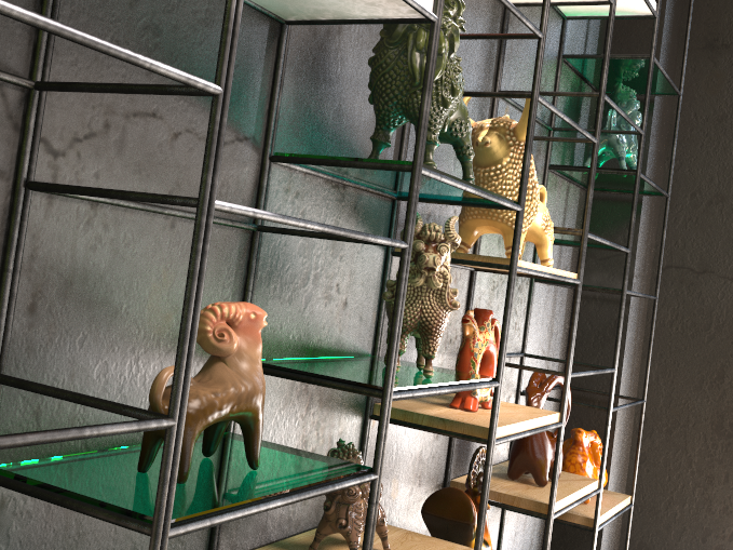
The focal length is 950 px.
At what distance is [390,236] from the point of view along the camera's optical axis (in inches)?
77.2

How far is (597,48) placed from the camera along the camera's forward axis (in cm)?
323

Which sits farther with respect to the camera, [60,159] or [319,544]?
[319,544]

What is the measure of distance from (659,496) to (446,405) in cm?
167

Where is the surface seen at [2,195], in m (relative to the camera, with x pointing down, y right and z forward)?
(-0.09, -0.41, 1.06)

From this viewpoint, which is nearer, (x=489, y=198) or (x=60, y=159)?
(x=60, y=159)

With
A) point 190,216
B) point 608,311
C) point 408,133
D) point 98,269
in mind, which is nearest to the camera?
point 98,269

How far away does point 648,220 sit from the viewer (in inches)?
132

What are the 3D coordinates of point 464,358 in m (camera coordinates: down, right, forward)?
(0.18, 0.21, 2.06)

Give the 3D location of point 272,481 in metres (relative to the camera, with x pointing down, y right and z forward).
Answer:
(0.26, -0.12, 1.22)

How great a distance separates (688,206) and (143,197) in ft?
9.30

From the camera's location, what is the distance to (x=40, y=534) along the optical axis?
1183mm

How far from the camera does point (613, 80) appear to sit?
3.09m

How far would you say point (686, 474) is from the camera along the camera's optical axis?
11.2 ft

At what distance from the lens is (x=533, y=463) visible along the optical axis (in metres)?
2.48

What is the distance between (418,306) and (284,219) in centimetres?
57

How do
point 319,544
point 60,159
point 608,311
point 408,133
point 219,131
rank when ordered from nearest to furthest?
point 219,131, point 60,159, point 319,544, point 408,133, point 608,311

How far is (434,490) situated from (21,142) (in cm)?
155

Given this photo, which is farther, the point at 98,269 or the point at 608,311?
the point at 608,311

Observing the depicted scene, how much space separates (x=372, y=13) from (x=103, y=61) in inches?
17.1

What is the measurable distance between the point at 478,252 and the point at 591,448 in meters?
0.91

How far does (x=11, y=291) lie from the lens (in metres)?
1.08

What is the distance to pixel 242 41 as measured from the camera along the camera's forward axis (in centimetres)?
143
